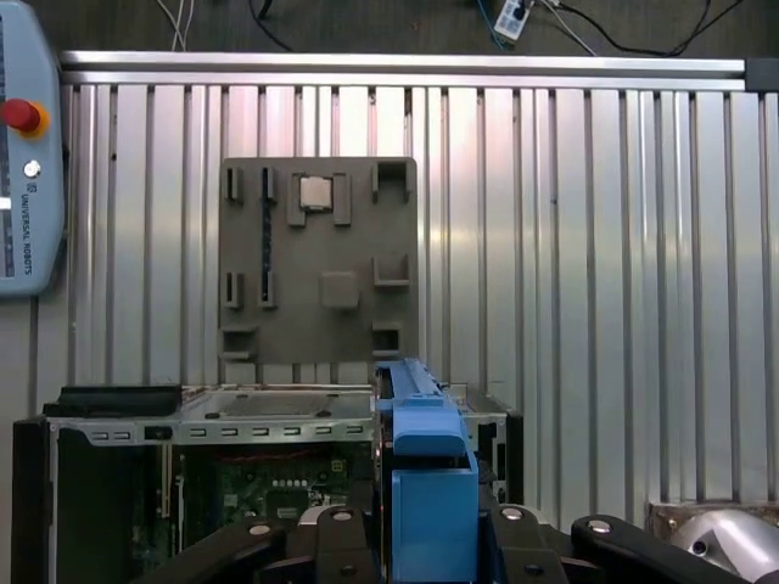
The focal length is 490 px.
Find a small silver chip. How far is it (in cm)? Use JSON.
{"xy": [314, 187], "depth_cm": 50.3}
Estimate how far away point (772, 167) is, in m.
0.537
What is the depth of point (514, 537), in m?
0.104
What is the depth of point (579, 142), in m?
0.533
